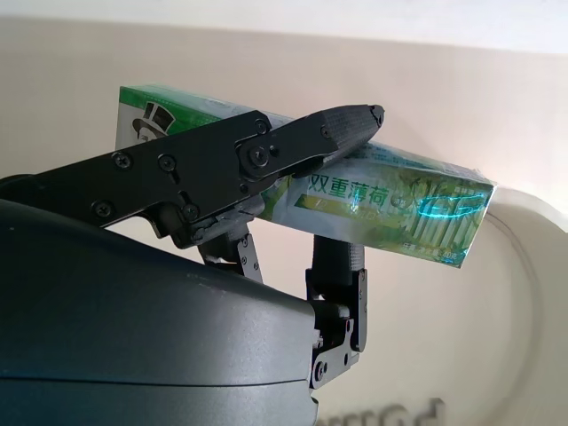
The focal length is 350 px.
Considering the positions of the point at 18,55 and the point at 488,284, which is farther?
the point at 488,284

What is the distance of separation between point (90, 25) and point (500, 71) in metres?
0.526

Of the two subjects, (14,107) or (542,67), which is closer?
(14,107)

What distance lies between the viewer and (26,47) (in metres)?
0.347

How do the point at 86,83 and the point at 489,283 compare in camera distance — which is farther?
the point at 489,283

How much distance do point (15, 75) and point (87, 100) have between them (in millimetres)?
65

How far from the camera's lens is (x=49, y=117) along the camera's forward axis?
14.77 inches

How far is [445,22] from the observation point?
42.5cm

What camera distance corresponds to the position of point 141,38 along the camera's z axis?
36.9 cm

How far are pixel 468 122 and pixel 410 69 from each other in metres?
0.144

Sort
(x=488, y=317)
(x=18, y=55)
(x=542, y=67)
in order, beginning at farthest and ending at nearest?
(x=488, y=317)
(x=542, y=67)
(x=18, y=55)

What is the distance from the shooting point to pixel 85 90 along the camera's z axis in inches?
14.80

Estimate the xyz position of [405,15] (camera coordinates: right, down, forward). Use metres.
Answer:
(0.134, -0.234, 0.407)

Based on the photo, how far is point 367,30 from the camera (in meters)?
0.421

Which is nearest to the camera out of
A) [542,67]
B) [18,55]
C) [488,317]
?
[18,55]

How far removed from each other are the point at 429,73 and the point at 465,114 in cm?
10.2

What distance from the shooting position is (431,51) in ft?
1.500

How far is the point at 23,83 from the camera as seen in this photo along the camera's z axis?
356 millimetres

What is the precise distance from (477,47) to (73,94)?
50.6cm

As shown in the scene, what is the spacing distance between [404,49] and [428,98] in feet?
0.282

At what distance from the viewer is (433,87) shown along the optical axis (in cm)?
49.0

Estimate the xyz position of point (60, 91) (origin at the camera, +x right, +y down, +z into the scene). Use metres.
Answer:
(-0.247, -0.131, 0.369)

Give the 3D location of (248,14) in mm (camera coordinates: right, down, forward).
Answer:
(-47, -219, 381)
